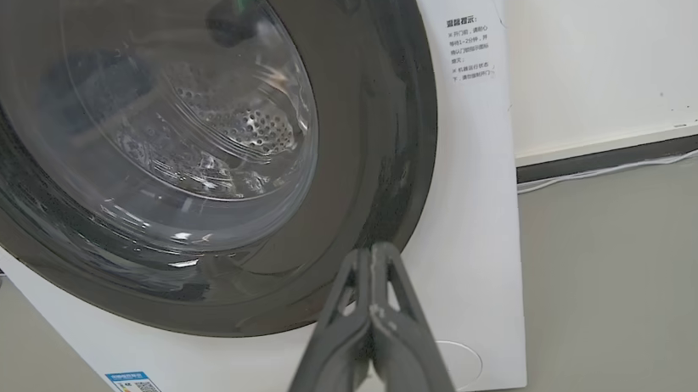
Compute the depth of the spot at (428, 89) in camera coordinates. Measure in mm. 283
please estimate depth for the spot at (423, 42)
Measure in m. 0.267
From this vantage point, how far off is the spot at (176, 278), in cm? 41.9
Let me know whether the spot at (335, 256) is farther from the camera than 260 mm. Yes
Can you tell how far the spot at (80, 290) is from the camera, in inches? 17.3
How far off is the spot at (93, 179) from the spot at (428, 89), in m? 0.344
